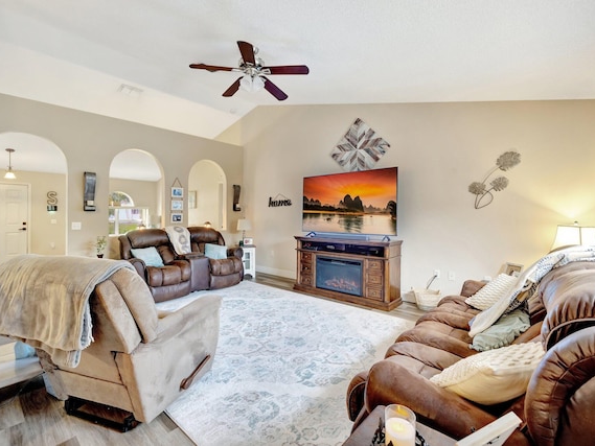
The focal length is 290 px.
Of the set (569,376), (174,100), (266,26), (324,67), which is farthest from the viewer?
(174,100)

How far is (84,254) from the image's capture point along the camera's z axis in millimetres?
4407

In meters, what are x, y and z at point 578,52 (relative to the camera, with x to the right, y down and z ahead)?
(2.14, -1.30, 2.27)

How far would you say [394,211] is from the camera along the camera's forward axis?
13.6 feet

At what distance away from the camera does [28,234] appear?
6.96 metres

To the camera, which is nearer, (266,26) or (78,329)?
(78,329)

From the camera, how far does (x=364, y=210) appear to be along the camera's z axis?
175 inches

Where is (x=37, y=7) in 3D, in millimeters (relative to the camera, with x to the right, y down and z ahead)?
(-2498, -2064, 2709)

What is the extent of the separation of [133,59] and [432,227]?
4.70 meters

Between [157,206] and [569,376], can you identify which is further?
[157,206]

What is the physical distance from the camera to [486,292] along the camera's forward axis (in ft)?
8.40

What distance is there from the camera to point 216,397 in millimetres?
1998

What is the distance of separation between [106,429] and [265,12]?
3070mm

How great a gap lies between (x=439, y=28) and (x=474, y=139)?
208cm

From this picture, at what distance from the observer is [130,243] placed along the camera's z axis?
4.43 m

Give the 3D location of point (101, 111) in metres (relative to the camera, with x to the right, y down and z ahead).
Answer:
(-3.39, -1.93, 4.92)

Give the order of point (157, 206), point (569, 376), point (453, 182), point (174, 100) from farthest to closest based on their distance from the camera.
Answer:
point (157, 206), point (174, 100), point (453, 182), point (569, 376)

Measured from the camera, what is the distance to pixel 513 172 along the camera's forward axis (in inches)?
142

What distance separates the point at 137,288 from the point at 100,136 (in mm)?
4209

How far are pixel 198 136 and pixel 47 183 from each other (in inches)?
173

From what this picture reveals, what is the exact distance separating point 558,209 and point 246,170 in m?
5.35

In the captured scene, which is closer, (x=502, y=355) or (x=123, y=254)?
(x=502, y=355)

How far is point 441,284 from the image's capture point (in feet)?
13.6
